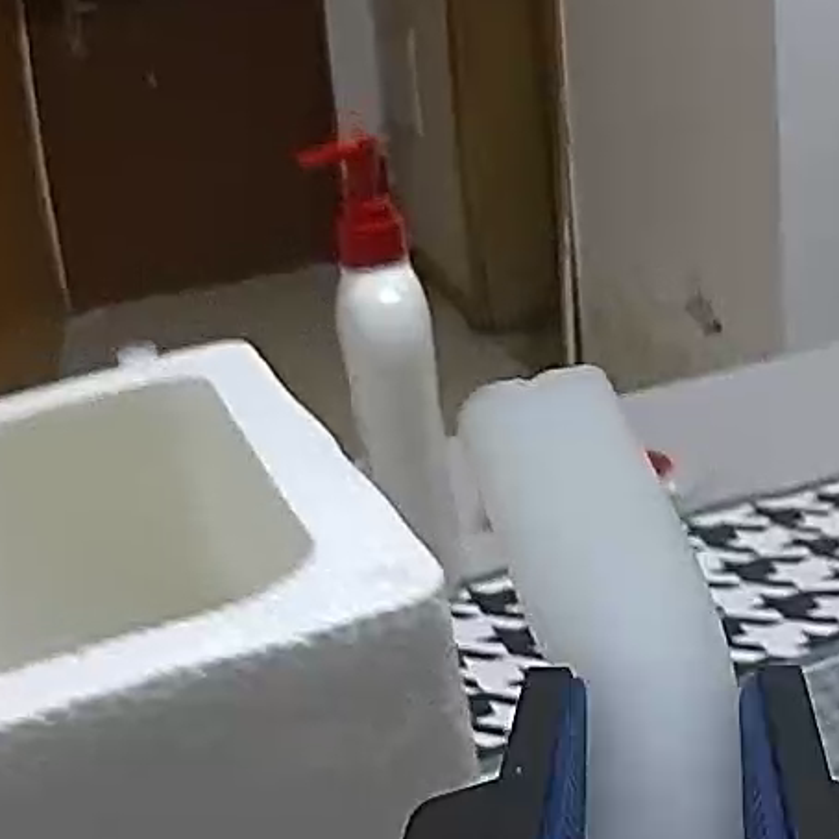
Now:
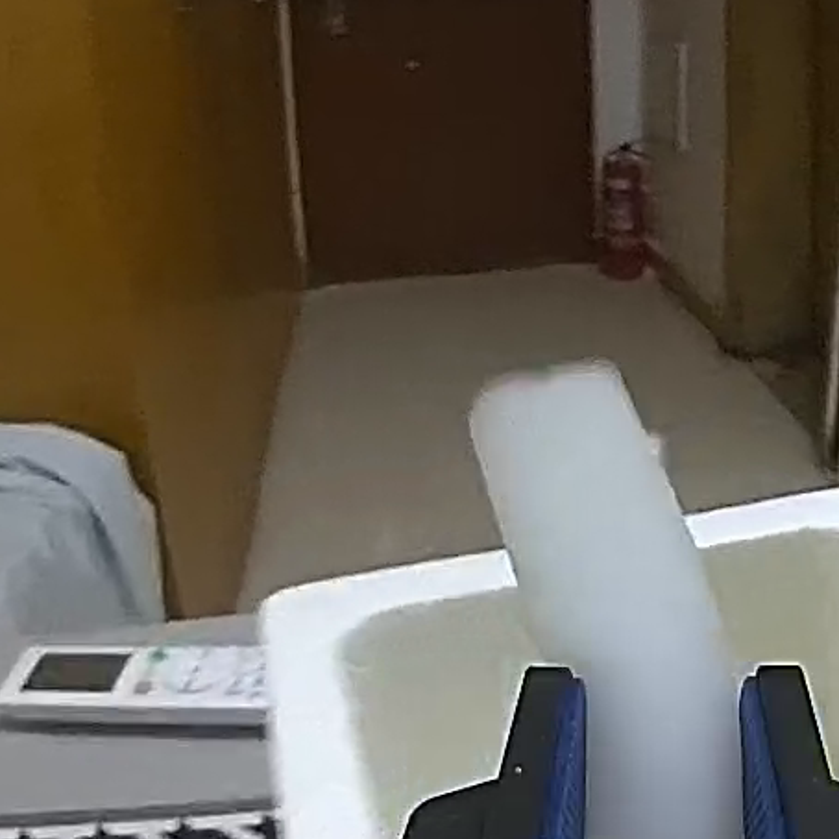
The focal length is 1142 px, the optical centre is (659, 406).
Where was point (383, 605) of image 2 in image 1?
out of view
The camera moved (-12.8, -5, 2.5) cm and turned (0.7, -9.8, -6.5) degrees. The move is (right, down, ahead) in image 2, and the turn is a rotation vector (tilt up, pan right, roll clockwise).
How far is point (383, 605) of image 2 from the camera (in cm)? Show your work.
Same point in image 1: out of view, so can't triangulate
Depth ≈ 27.0 cm
